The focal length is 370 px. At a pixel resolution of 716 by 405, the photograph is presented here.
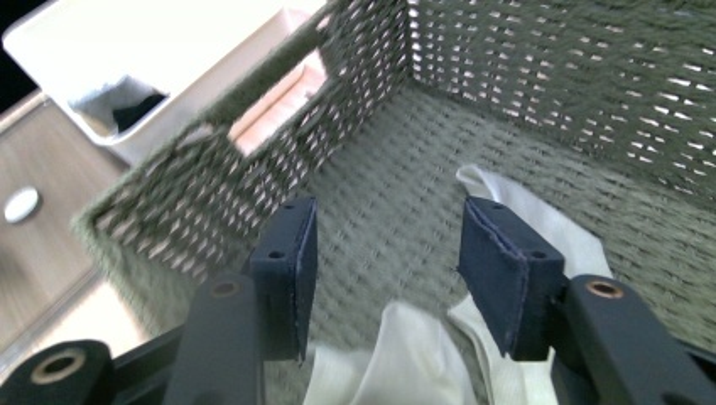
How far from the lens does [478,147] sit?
28.1 centimetres

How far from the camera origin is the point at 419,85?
0.326m

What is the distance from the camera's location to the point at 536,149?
270mm

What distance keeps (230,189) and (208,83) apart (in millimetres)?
110

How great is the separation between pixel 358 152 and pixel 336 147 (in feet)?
0.062

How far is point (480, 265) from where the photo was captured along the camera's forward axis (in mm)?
88

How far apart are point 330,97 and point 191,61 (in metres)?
0.250

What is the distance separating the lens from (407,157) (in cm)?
29.0

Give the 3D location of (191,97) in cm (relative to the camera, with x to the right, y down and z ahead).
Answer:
(-13.1, -8.2, 28.8)

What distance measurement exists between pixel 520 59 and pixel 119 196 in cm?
25.6

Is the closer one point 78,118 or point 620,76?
point 620,76

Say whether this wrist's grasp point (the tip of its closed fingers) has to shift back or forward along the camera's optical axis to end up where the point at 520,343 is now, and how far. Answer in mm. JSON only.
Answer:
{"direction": "back", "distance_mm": 39}

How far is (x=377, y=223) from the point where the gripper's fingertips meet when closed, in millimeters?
155

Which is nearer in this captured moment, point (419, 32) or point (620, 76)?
point (620, 76)

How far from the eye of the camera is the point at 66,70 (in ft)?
1.447

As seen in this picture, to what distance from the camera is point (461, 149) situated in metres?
0.284

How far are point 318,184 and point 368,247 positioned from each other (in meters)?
0.069

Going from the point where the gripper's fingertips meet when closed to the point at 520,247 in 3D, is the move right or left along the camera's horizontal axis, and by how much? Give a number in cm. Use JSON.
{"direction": "right", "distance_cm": 2.4}

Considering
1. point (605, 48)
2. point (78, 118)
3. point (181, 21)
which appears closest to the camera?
point (605, 48)

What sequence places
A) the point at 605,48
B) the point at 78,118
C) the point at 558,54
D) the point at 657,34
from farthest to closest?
the point at 78,118
the point at 558,54
the point at 605,48
the point at 657,34

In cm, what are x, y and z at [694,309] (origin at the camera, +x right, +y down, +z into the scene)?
(18.6, 6.0, 20.1)

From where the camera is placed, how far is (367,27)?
0.257m

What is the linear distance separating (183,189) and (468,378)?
0.628ft

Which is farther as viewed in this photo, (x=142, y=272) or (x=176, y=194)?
(x=176, y=194)

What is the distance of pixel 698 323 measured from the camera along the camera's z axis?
0.198 meters

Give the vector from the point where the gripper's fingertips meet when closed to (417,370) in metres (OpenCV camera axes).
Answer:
(0.023, 0.083, 0.082)

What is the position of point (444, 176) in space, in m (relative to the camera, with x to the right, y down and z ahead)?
(0.066, -0.019, 0.275)
